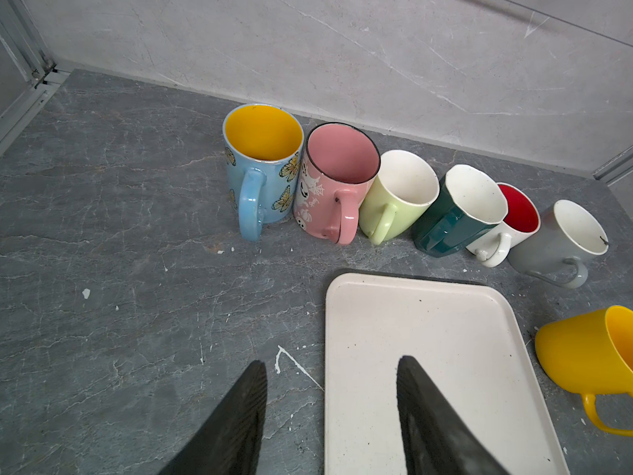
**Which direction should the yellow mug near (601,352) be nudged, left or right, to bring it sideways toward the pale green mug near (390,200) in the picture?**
left

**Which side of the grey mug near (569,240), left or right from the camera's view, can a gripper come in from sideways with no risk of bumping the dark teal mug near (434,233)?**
right

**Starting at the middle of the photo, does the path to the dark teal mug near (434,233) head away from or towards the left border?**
away from

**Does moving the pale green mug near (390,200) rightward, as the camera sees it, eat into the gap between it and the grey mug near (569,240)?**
yes

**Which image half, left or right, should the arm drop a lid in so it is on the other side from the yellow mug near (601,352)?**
left

